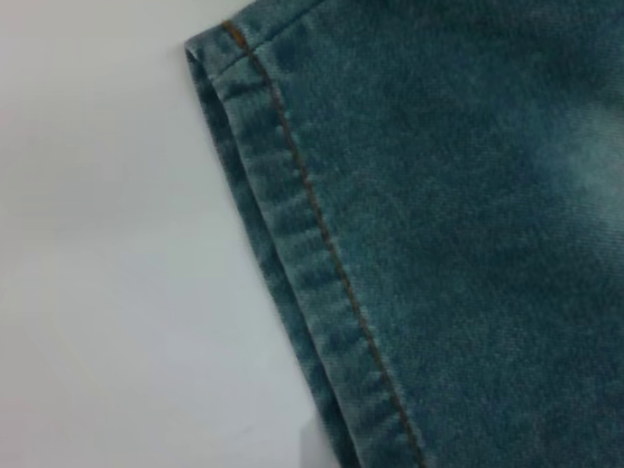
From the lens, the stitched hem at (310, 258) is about 21.9 cm away.
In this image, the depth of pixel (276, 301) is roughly 22.1 cm.
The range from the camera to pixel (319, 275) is 21.8 cm.
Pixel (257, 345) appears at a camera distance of 22.2 cm.
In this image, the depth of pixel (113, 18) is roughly 23.0 cm.
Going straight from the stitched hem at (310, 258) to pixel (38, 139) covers 10.1 cm.
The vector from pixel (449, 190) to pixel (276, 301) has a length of 6.5 cm.
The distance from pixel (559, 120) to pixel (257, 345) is 11.7 cm.
